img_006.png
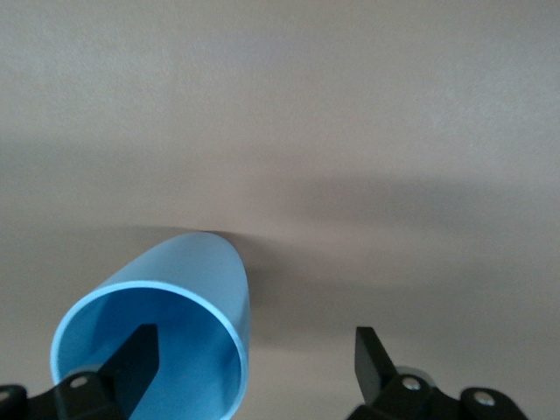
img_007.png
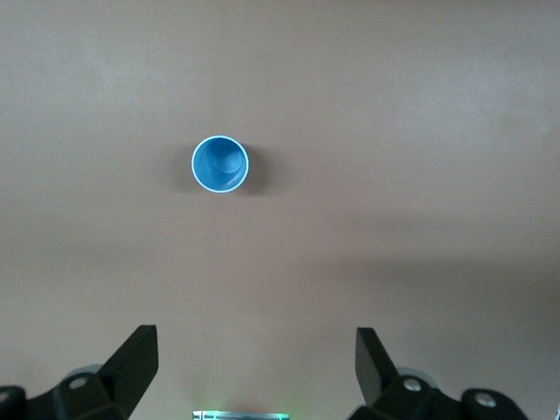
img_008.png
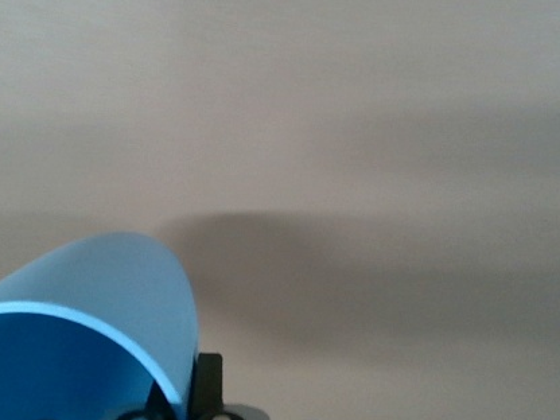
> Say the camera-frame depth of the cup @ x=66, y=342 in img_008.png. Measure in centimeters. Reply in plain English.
Close to 19.8 cm.
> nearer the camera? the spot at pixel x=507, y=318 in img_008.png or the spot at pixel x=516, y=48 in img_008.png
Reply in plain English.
The nearer one is the spot at pixel x=516, y=48 in img_008.png.
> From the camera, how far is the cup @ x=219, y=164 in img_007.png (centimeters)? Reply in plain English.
About 57.0 cm.
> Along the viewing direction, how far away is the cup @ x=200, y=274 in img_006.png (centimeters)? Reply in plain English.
Approximately 14.8 cm.
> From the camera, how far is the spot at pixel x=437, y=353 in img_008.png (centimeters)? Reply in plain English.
28.1 cm, roughly.
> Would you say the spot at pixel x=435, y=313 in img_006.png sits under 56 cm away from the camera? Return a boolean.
True
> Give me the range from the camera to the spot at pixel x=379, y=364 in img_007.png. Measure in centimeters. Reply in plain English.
Depth: 11.7 cm.
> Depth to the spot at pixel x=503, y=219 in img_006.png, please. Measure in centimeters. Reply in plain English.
It's about 22.8 cm away.
